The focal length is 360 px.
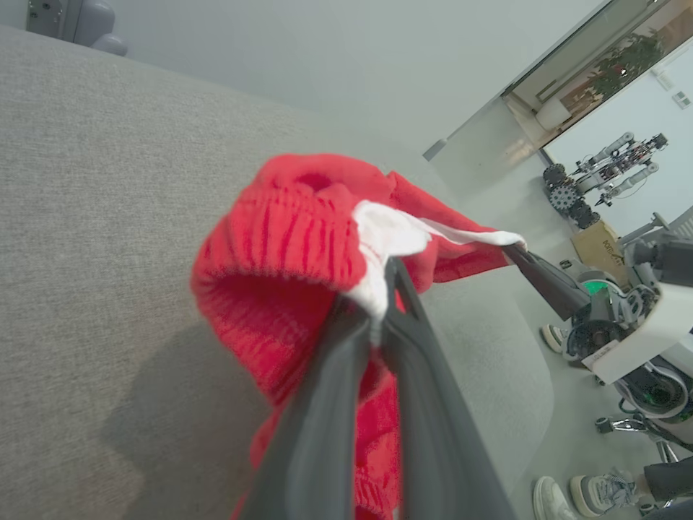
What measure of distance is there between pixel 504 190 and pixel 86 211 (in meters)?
2.448

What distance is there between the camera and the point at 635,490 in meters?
1.005

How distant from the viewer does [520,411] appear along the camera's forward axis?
0.419m

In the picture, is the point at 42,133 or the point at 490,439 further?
the point at 490,439

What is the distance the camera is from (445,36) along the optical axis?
775 millimetres

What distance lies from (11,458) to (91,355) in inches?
1.90

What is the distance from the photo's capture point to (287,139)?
37.3cm

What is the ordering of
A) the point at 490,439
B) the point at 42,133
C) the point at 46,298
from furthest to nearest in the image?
the point at 490,439 > the point at 42,133 > the point at 46,298

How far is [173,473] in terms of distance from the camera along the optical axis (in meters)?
0.173

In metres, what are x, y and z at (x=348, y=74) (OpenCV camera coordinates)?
(0.005, -0.421, 0.784)

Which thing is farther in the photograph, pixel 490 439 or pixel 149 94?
pixel 490 439

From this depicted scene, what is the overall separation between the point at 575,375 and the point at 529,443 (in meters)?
1.295

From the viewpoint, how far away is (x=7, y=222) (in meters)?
0.178

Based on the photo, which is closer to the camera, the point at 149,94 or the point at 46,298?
the point at 46,298

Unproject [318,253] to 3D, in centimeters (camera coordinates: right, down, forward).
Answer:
(-0.5, -0.1, 7.1)

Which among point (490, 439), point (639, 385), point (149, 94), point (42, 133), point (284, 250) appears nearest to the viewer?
point (284, 250)

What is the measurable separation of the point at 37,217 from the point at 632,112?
14.147 ft

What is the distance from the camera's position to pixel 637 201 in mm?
3009

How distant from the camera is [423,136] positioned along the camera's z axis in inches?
44.12

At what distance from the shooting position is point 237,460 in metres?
0.193

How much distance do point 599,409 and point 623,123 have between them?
3.055 metres

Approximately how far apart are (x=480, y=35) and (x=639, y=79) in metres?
3.529

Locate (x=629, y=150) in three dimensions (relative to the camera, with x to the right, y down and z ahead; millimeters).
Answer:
(2373, -916, 2740)
